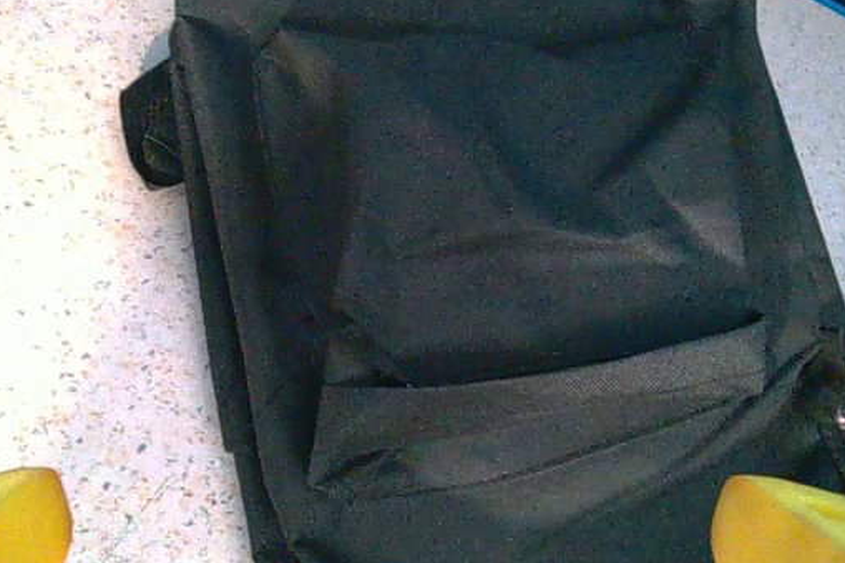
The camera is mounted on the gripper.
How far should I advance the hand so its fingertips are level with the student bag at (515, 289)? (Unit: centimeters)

15.1

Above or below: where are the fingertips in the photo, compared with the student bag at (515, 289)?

below

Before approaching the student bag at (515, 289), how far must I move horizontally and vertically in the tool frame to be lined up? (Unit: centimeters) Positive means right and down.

(4.8, 4.6)

